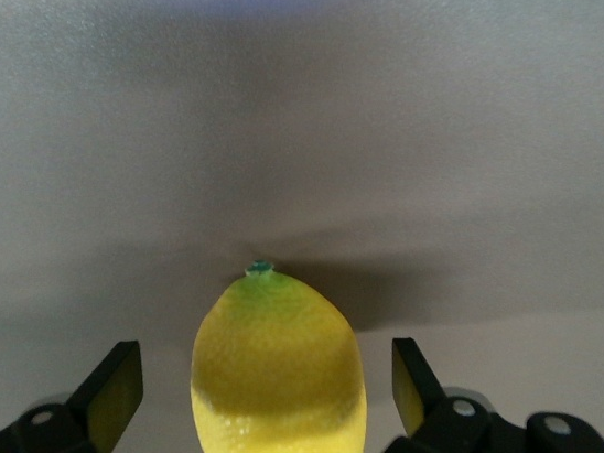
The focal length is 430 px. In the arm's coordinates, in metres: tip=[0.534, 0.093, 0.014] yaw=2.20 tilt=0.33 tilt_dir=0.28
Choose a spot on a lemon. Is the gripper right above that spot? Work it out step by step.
Lemon: pixel (277, 380)
Going straight down, the gripper lands at: (267, 345)
Offset right in the picture ≈ 0.008 m
Offset up in the picture ≈ 0.019 m, after correcting for the viewing angle (in raw pixels, the point is below the landing spot)
Picture right, in the arm's axes = (cos(yaw), sin(yaw)) = (cos(2.20), sin(2.20)) = (-0.589, 0.808)
Picture up, in the arm's axes = (-sin(yaw), cos(yaw)) = (-0.808, -0.589)
Move = offset right * picture right + offset up * picture up = 0.008 * (-0.589, 0.808) + 0.019 * (-0.808, -0.589) = (-0.020, -0.005) m
New position = tip + move = (0.534, 0.093) + (-0.020, -0.005) = (0.514, 0.088) m
Length of the move = sqrt((-0.020)^2 + (-0.005)^2) = 0.021 m
Lined up (within 0.02 m)? 0.021 >= 0.02, so no
